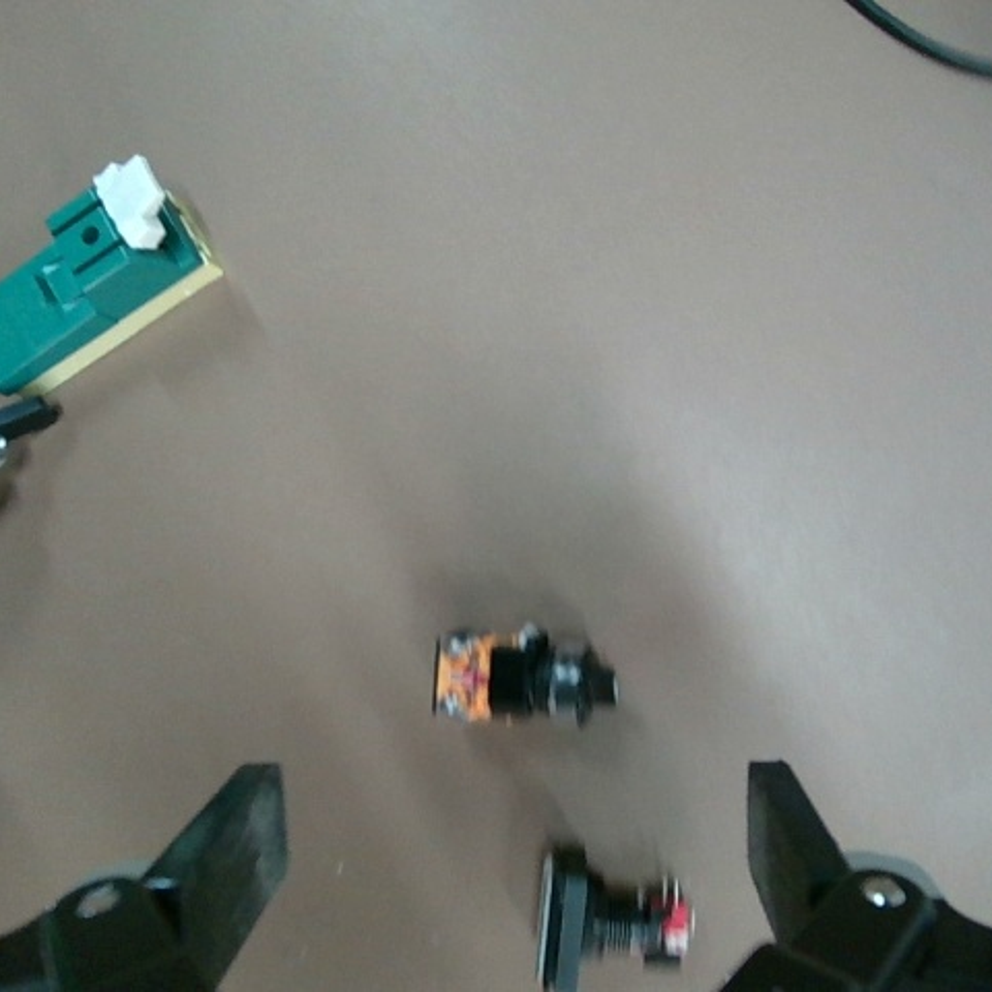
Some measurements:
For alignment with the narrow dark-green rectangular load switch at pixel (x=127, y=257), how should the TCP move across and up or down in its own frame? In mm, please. 182 millimeters to the left / 144 millimeters up
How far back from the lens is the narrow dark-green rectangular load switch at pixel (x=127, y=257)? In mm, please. 352 millimeters
